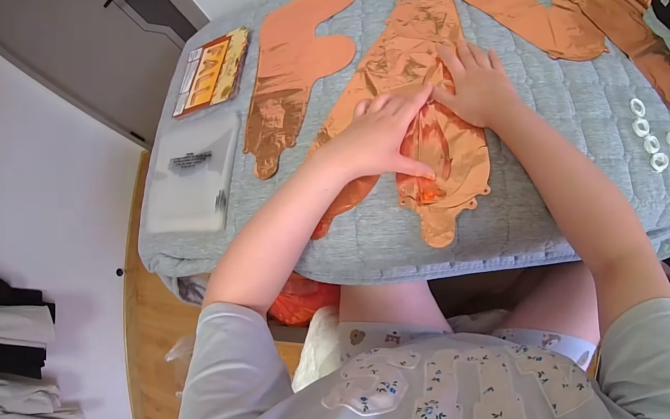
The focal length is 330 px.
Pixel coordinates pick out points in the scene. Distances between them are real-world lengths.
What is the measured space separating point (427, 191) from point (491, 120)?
0.422ft

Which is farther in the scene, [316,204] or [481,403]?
[316,204]

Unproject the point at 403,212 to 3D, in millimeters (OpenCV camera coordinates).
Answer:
(88, 4, 414)

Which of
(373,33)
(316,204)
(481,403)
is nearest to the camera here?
(481,403)

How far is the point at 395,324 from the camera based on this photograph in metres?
0.55

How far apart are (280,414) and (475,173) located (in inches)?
13.89

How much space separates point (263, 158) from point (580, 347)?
2.136 feet

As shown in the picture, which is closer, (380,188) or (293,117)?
(380,188)

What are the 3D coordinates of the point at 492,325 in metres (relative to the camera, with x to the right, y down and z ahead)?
(0.317, 0.243, 0.581)

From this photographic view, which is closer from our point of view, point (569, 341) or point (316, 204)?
point (316, 204)

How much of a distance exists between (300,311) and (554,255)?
57.4 cm

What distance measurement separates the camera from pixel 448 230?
382mm

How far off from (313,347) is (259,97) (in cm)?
53.6

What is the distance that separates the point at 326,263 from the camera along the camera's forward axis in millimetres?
465

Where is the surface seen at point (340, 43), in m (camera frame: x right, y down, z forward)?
(0.003, -0.292, 0.524)

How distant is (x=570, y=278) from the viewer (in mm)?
547

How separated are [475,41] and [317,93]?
27.3 cm

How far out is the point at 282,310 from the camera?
2.451 ft

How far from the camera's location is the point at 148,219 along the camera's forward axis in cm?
57.0

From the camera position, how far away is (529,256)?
52.4cm

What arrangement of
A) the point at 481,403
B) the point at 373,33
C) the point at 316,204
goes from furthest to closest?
the point at 373,33
the point at 316,204
the point at 481,403

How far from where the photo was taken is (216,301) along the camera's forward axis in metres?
0.37

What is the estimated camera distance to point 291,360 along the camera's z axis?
0.75 m
